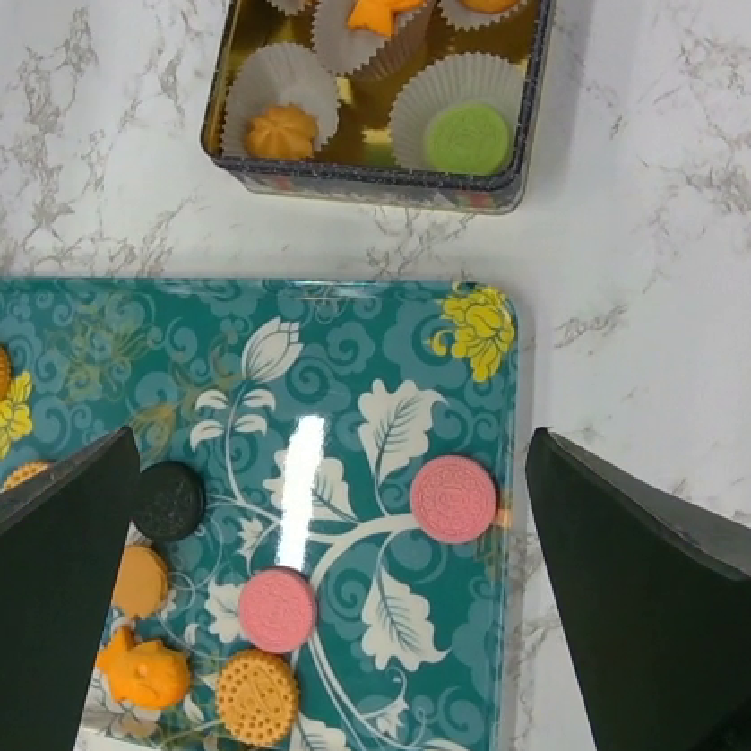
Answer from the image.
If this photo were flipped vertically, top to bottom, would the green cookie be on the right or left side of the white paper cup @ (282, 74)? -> Right
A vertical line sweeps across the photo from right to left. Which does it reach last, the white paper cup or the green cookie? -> The white paper cup
